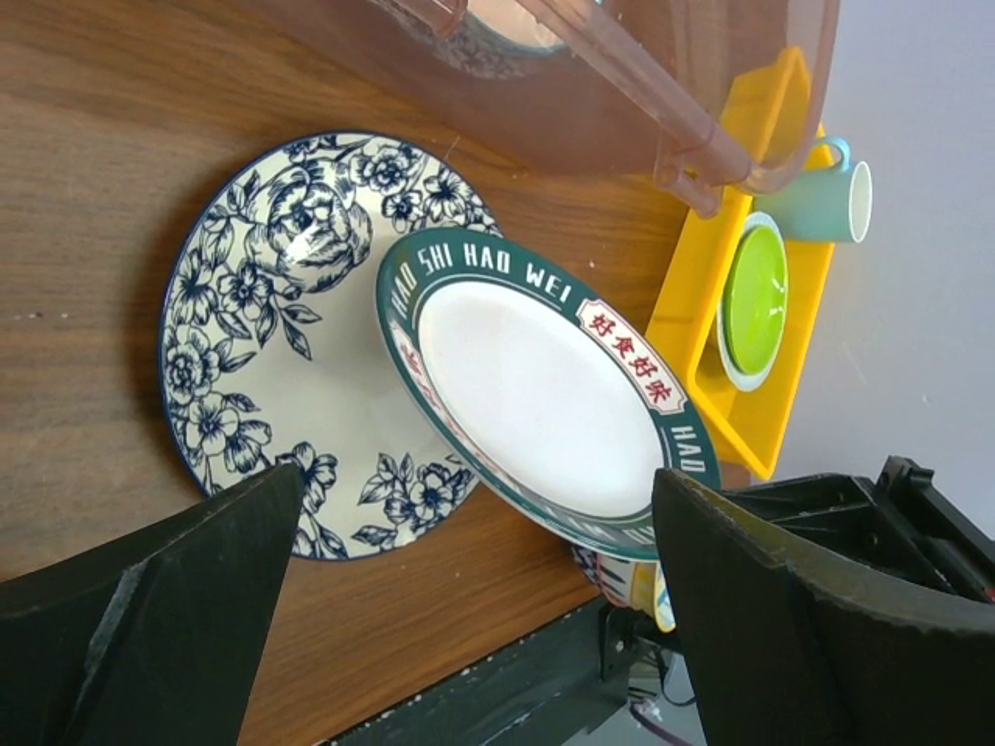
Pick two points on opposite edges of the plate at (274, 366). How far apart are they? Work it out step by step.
True span ≈ 20.1 cm
Opposite edges: (304, 555), (341, 133)
Span in the image = √((341 − 304)² + (555 − 133)²) = 424 px
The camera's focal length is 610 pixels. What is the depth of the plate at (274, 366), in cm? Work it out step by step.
Distance = focal length × true span / span in the image = 610 × 20.1 / 424 = 28.9 cm
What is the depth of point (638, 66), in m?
0.218
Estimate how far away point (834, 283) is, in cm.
74.5
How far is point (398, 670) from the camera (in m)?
0.373
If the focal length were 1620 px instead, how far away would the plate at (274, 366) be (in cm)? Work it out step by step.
Distance = focal length × true span / span in the image = 1620 × 20.1 / 424 = 76.8 cm
